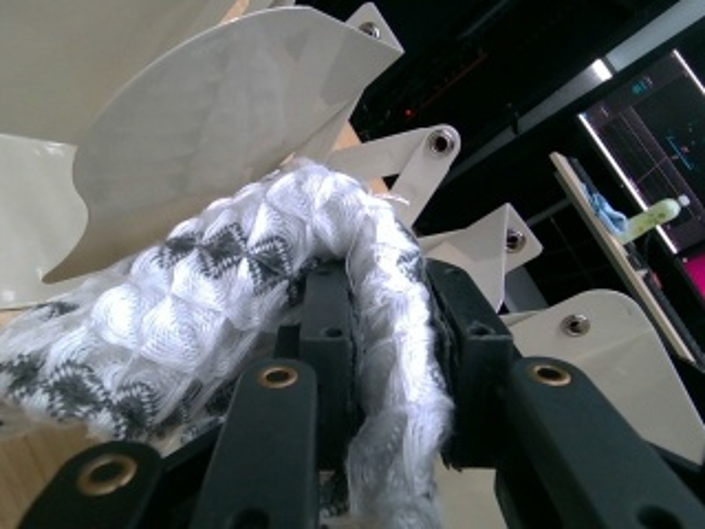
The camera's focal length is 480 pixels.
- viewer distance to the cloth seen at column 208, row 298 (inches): 4
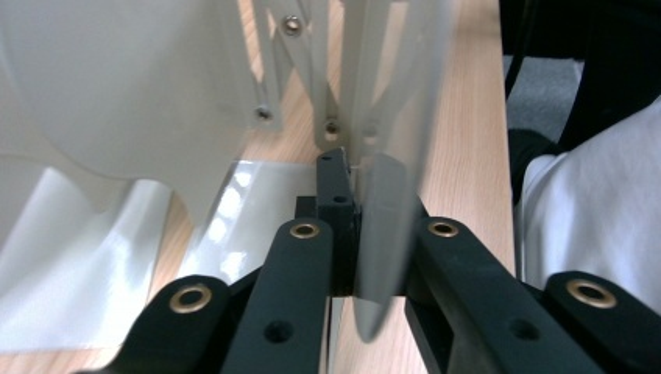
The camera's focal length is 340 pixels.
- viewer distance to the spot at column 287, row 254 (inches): 3
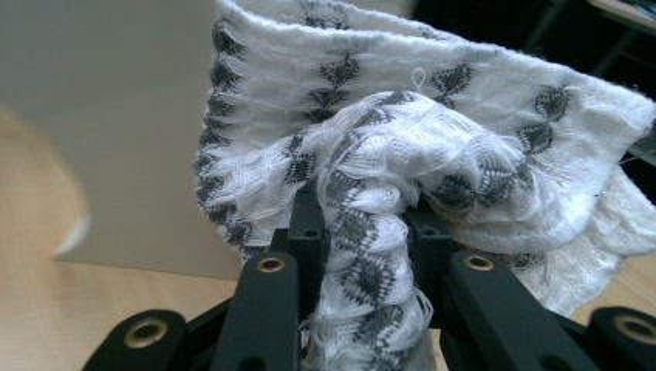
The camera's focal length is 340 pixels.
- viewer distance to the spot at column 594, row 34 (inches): 57
